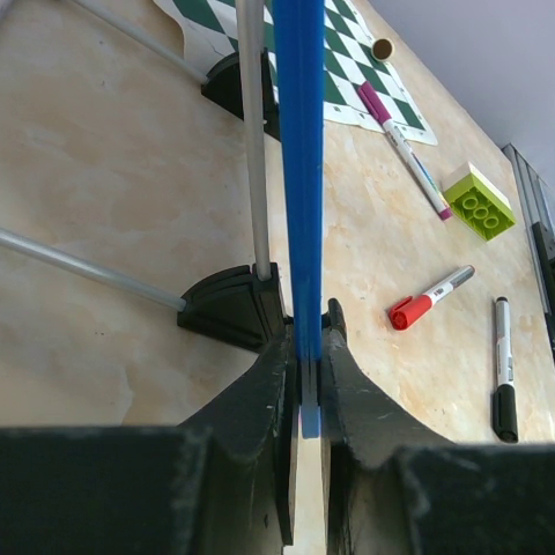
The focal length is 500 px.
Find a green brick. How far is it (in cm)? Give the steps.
Location: (476, 201)
Edges: (450, 176), (506, 230)
Apparent span = sqrt((506 - 450)^2 + (230 - 176)^2) = 78 px
True span: about 7.3 cm
Distance from the camera = focal length * true span / apparent span = 500 * 7.3 / 78 = 46.8 cm
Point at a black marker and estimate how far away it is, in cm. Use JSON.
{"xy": [504, 398], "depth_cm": 32.3}
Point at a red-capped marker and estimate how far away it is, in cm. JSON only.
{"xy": [412, 306], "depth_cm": 29.7}
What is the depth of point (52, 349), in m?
0.153
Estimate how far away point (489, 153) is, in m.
0.673
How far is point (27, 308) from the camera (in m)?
0.154
